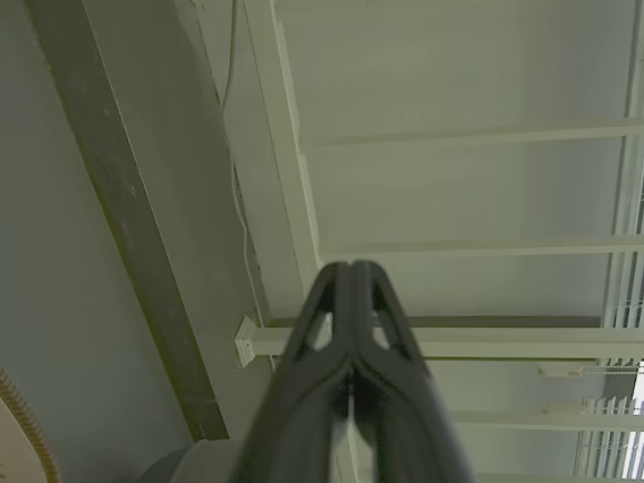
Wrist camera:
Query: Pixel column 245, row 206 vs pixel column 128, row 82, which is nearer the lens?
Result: pixel column 128, row 82
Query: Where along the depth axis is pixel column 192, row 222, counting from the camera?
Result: about 903 mm
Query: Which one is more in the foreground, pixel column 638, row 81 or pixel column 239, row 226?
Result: pixel column 638, row 81
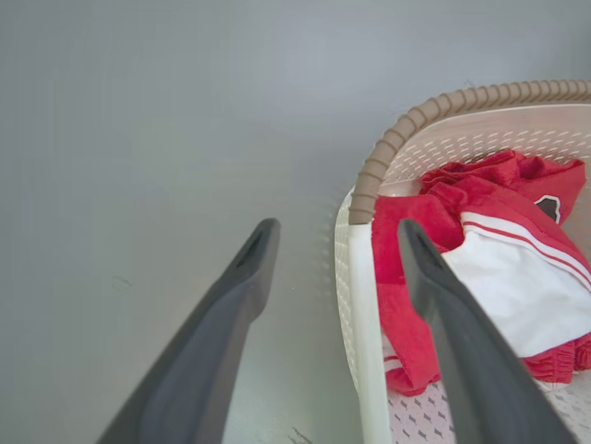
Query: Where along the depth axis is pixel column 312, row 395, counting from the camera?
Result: about 260 mm
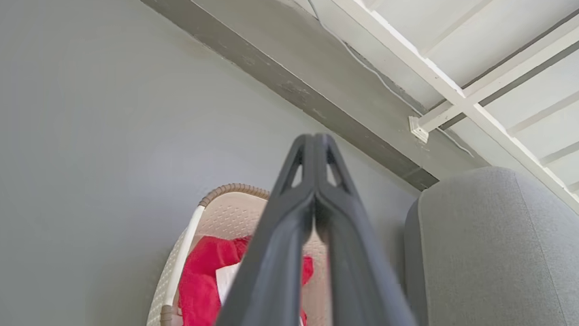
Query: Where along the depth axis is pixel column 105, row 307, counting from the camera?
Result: about 443 mm
